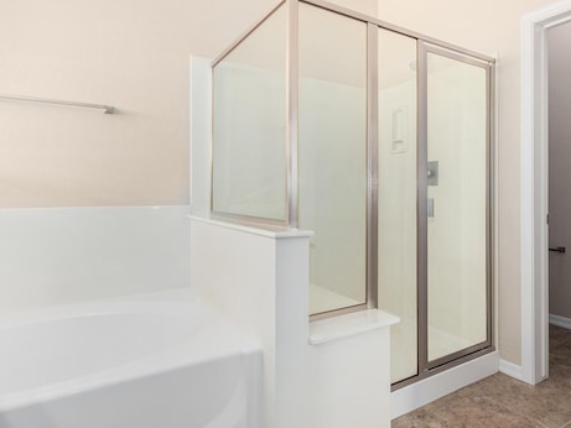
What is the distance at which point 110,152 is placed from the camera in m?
1.96

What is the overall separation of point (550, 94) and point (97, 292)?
11.2 feet

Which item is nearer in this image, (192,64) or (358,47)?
(358,47)

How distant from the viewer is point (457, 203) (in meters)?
2.09

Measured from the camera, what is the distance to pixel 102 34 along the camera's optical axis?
192cm

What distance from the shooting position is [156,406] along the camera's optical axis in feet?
3.92

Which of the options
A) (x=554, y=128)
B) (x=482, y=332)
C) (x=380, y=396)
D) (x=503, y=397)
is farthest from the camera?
(x=554, y=128)

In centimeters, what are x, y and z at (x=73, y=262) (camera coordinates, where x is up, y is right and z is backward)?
(-25, -107, -192)

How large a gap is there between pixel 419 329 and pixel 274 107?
4.35 ft

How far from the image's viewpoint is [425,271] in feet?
6.19

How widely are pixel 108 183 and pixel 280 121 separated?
3.39ft

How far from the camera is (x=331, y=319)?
1534mm

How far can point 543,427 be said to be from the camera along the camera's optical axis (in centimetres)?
151

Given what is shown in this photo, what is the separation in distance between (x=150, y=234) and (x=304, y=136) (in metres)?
1.06

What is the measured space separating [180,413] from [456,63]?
7.06ft

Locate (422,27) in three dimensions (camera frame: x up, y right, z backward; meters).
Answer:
(1.33, 0.99, -2.48)

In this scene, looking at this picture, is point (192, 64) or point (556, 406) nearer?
point (556, 406)

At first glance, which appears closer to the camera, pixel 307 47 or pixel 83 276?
pixel 307 47

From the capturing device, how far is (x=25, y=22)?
1.77 m

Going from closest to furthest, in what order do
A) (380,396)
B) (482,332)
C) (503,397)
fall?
(380,396), (503,397), (482,332)

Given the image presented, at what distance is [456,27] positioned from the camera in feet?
7.37

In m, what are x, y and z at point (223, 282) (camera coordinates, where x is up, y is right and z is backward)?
(-0.32, -0.29, -1.73)

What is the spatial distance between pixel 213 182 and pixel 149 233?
18.1 inches
